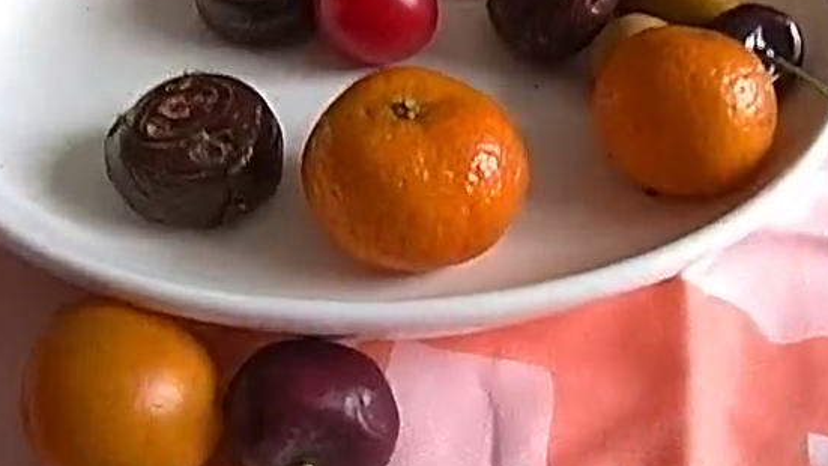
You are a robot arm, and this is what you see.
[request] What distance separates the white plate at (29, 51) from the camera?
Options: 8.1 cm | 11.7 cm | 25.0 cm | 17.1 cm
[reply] 25.0 cm
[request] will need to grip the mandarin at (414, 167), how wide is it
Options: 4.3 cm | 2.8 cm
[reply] 4.3 cm
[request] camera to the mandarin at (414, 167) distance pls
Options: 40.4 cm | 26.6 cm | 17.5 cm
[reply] 17.5 cm
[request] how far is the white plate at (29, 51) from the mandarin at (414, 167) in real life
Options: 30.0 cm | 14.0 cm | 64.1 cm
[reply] 14.0 cm
